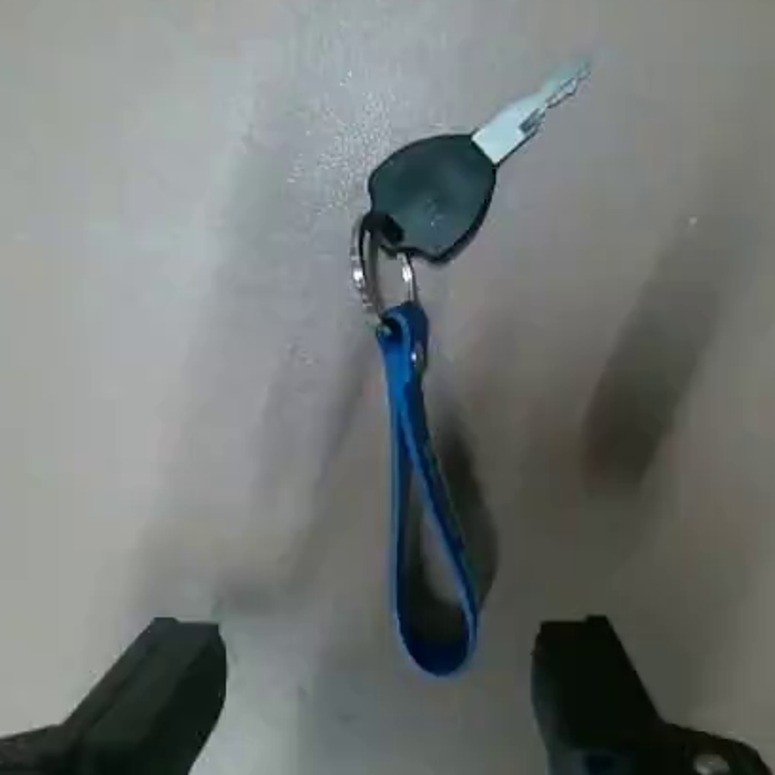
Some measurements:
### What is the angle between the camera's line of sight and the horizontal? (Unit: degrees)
81°

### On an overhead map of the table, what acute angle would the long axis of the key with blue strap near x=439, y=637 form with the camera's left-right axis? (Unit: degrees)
84°

